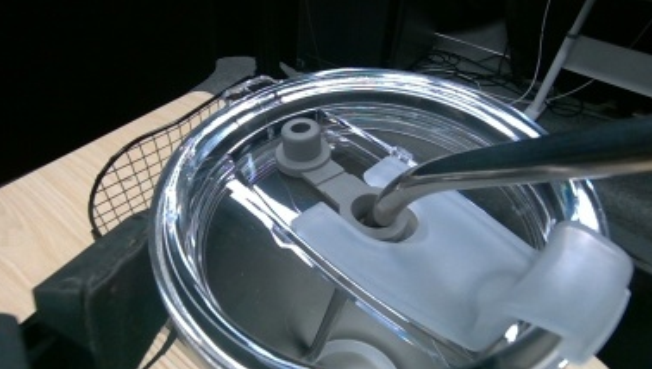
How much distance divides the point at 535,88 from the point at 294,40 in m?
1.212

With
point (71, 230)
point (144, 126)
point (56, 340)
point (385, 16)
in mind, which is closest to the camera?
point (56, 340)

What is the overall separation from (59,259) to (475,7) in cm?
215.1

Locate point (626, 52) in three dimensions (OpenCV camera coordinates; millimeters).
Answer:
(1209, -530, 1502)

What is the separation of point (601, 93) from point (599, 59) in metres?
0.345

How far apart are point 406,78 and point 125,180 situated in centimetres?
47.9

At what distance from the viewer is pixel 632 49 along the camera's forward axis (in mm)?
1501

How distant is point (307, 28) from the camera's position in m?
1.680

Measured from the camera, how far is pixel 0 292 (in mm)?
379

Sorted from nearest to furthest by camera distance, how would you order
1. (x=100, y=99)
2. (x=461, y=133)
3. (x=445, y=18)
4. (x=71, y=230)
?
(x=461, y=133) → (x=71, y=230) → (x=100, y=99) → (x=445, y=18)

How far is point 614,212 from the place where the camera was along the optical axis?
1392mm

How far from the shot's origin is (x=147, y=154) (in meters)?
0.542

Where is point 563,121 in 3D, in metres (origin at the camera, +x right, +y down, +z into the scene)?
(1.120, -0.297, 1.762)

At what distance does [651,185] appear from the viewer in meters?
1.510

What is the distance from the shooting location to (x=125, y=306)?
66 mm

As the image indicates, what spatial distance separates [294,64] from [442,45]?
2.983 feet

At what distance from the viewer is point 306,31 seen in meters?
1.695

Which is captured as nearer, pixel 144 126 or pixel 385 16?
pixel 144 126

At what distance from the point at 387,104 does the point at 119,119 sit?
1.425 meters

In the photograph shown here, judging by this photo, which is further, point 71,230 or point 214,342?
point 71,230

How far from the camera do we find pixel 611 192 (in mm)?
1472

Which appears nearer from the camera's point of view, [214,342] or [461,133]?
[214,342]

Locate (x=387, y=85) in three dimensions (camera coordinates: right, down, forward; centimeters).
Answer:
(1.9, -3.0, 11.4)
